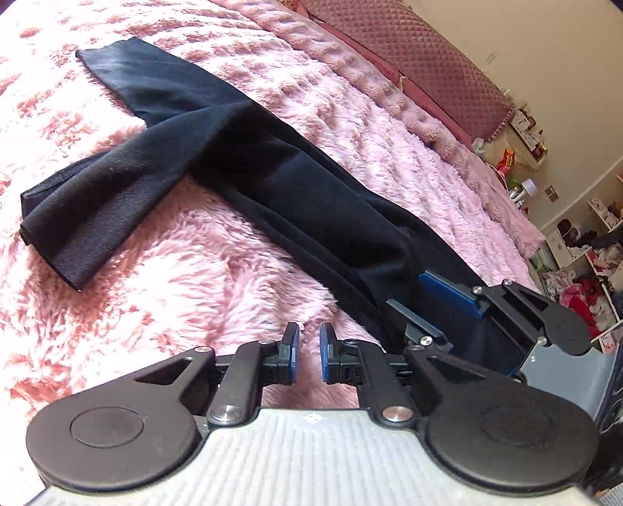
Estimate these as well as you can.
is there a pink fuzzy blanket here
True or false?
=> True
